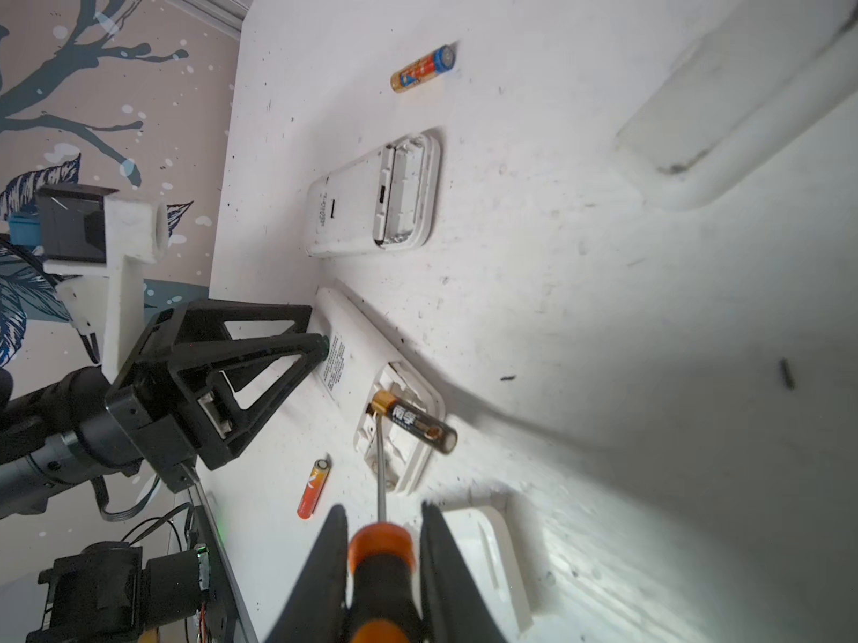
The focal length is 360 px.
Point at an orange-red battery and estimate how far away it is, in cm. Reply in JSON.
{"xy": [320, 470], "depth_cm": 23.5}
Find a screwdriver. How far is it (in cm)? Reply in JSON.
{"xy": [382, 534], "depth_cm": 8.3}
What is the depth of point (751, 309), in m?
0.086
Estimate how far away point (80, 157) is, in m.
0.569
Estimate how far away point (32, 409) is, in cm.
19.2
